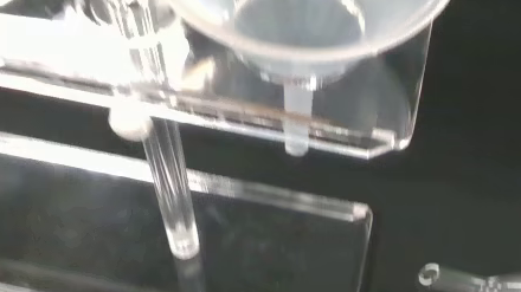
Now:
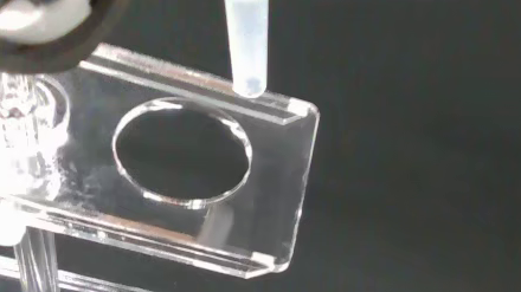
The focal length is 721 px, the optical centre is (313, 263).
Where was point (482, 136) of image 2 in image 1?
out of view
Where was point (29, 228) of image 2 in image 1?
[154, 119]
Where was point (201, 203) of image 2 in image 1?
[319, 84]
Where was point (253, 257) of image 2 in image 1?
[373, 134]
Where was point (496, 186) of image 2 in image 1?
out of view
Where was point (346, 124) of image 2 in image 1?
[473, 4]
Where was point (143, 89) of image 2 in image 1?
out of view
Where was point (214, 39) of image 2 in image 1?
out of view
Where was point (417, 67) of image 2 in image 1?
out of view
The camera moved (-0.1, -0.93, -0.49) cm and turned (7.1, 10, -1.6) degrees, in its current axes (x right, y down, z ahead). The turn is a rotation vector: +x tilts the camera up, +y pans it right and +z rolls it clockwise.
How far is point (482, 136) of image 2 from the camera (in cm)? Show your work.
In image 1: out of view, so can't triangulate
Depth by eye ≈ 55.6 cm
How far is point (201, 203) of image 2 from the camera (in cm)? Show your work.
In image 1: (319, 84)
Lens distortion: small
Corrected for the turn = (319, 84) rotated by (-7.1, -10, 1.6) degrees = (197, 173)
Shift in y = 173 - 203 = -30 px
Pixels from centre = 173 - 263 = -90 px
Depth = (focal length · move down - pixels from centre · move ahead) / shift = (721 · (-0.93) - (-90) · (-0.49)) / (-30) = (-670.53 - 44.1) / (-30) = -714.63 / (-30) = 23.8 cm
